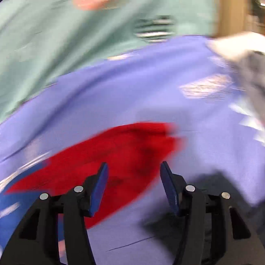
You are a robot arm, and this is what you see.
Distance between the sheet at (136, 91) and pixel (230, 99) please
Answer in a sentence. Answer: Measured point to point, the sheet at (136, 91) and pixel (230, 99) are 9.0 inches apart.
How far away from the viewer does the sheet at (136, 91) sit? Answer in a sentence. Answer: Looking through the camera, the sheet at (136, 91) is about 9.5 inches away.
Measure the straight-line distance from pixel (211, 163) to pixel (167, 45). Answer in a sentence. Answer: The Euclidean distance from pixel (211, 163) to pixel (167, 45) measures 12.9 inches.
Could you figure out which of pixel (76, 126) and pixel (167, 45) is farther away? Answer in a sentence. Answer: Of the two, pixel (76, 126) and pixel (167, 45), the farther is pixel (167, 45).
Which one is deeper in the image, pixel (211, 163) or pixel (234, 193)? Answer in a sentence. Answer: Depth comparison of pixel (234, 193) and pixel (211, 163): the farther is pixel (211, 163).
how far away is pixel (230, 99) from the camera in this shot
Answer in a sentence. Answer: The distance between the lens and pixel (230, 99) is 9.0 inches.
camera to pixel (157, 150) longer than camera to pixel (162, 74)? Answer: No.
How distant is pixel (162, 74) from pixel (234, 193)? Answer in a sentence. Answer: Between pixel (234, 193) and pixel (162, 74), the distance is 10.6 inches.
